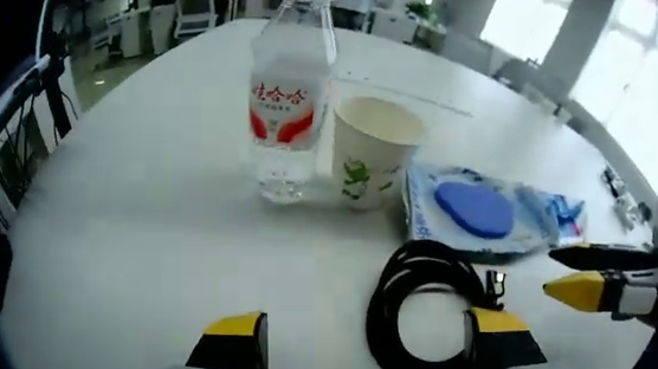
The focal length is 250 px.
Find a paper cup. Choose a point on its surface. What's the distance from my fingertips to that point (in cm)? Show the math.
Where the fingertips would meet: at (352, 304), depth ~ 12.4 cm
Paper cup: at (369, 164), depth ~ 18.0 cm
Forward = object depth - fingertip depth = 18.0 - 12.4 = 5.6 cm
Right of the fingertips ~ 1.1 cm
Down from the fingertips ~ -8.1 cm
Distance = sqrt(forward**2 + right**2 + down**2) = sqrt(5.6**2 + 1.1**2 + (-8.1)**2) = 9.9 cm
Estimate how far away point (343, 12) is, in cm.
200.7
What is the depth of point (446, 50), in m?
1.590
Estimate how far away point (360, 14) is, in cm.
204.7
